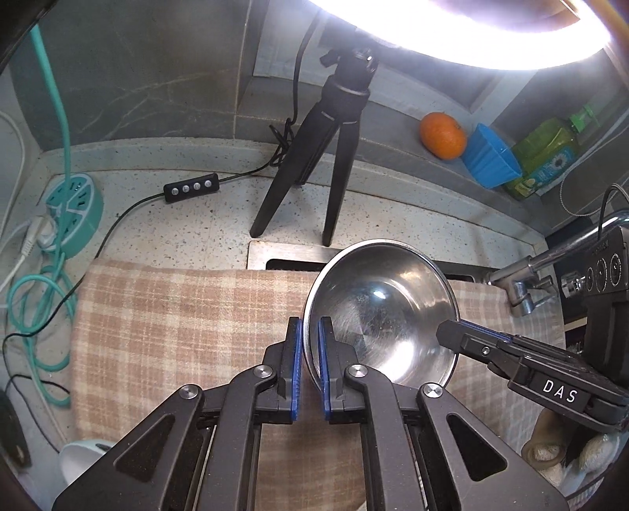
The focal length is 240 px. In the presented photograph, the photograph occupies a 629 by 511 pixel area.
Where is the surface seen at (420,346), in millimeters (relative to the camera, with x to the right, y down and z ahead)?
(79, 61, 152)

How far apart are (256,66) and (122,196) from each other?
249 mm

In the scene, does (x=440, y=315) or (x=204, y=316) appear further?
(x=204, y=316)

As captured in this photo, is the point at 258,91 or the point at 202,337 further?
the point at 258,91

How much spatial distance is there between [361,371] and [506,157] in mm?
451

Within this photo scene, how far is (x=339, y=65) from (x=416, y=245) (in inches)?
10.68

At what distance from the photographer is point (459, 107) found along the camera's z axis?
0.973ft

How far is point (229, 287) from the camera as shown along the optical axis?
0.20 metres

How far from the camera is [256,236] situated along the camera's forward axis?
0.26 meters

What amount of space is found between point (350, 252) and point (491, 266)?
15.80 inches

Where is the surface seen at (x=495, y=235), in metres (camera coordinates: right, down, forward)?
(0.405, -0.057, 0.413)

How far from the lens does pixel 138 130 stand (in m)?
0.21

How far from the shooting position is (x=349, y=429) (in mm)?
181

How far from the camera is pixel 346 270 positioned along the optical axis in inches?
5.88

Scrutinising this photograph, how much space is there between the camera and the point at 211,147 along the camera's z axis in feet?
0.81

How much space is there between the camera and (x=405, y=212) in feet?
1.14

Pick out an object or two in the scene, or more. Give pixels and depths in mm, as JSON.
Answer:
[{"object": "steel bowl", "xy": [379, 311], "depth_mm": 160}, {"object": "cloth", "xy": [177, 315], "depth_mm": 183}]

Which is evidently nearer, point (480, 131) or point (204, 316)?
point (204, 316)
